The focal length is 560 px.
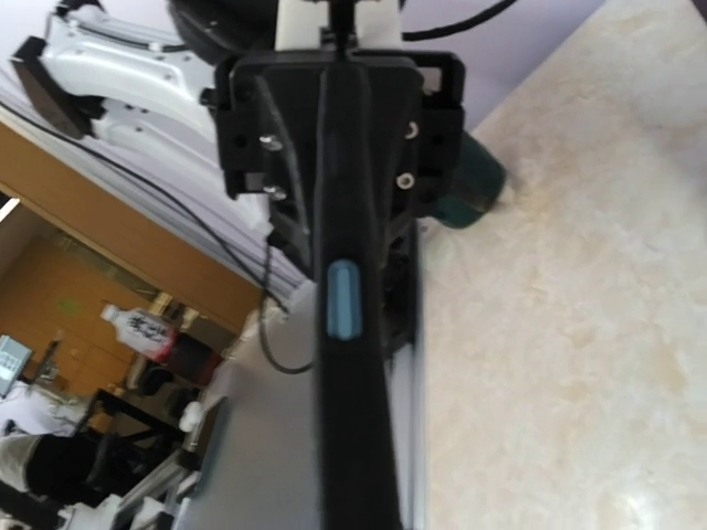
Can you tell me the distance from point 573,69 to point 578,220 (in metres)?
0.217

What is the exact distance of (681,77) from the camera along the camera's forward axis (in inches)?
14.89

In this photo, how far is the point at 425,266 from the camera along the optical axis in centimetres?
56.9

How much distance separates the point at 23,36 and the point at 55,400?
3018 mm

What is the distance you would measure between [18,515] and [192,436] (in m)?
0.373

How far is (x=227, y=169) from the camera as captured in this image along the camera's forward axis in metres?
0.234

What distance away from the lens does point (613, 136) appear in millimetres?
415

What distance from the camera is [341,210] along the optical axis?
109 mm

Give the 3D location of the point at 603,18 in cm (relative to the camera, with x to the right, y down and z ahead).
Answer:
(26.7, -25.9, 53.1)

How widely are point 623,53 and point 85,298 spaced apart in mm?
7327

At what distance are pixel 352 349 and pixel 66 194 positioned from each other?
5.725 feet

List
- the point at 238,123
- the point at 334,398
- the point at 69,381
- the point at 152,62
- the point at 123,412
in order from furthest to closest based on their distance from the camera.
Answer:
the point at 69,381 > the point at 123,412 > the point at 152,62 > the point at 238,123 > the point at 334,398

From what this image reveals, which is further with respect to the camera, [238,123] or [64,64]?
[64,64]

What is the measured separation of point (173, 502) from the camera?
79.5cm

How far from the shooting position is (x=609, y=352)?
12.11 inches

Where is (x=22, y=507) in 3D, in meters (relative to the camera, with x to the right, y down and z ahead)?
(-0.581, 0.432, 0.876)

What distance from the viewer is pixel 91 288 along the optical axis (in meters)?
6.888

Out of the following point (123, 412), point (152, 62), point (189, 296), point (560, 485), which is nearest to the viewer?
point (560, 485)

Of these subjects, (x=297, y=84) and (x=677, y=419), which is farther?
(x=677, y=419)

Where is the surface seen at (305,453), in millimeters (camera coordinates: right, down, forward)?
(-43, 189, 550)

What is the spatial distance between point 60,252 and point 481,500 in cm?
762.0

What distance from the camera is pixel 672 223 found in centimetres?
31.7

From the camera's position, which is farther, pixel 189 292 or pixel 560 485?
pixel 189 292
